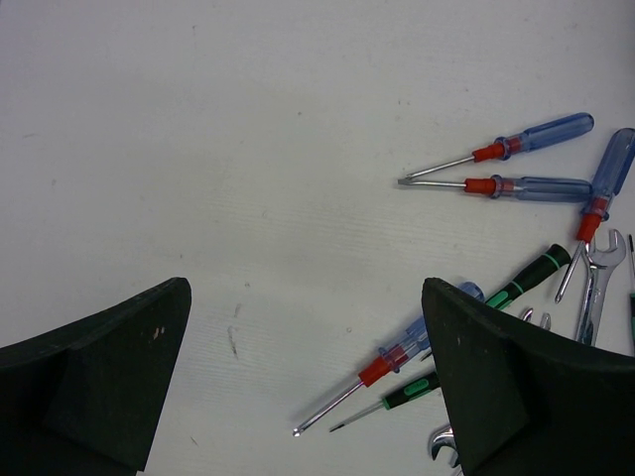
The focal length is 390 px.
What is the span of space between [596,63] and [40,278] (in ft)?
1.691

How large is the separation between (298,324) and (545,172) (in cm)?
24.6

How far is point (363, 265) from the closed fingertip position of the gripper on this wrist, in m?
0.180

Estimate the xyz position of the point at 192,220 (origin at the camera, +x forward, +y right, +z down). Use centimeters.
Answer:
(32.9, -10.8, -1.9)

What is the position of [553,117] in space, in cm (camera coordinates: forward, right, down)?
(33.1, 20.1, -10.9)

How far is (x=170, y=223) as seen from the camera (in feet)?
1.081

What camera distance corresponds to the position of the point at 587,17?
13.26 inches

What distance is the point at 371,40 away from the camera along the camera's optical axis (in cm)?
33.9

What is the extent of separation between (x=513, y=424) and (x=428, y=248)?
0.252 metres

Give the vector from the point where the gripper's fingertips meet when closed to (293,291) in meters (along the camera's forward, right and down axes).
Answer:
(0.174, -0.017, 0.023)

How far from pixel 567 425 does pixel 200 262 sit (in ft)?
0.981

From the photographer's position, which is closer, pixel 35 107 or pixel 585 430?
pixel 585 430

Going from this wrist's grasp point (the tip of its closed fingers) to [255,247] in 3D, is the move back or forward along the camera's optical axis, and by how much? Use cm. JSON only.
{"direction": "forward", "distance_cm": 17.7}

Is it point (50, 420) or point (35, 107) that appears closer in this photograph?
point (50, 420)

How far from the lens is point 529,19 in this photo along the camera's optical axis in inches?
13.29

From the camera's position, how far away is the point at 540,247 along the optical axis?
0.323 meters

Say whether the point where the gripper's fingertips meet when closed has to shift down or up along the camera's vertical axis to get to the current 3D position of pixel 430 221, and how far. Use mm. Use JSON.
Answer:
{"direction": "up", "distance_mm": 35}

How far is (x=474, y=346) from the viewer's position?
10.0 centimetres

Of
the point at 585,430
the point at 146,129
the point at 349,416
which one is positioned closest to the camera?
the point at 585,430

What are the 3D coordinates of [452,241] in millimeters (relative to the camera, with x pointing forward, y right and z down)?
(325, 111, -2)

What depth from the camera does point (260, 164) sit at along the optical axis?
0.332m

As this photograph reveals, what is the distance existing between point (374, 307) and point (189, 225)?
17.1 centimetres

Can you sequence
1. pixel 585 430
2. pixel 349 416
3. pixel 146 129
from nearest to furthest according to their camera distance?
pixel 585 430
pixel 349 416
pixel 146 129

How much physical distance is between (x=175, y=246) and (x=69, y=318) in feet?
0.355

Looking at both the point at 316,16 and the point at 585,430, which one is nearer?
the point at 585,430

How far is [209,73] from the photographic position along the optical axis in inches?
13.34

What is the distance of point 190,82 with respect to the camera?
33.9 centimetres
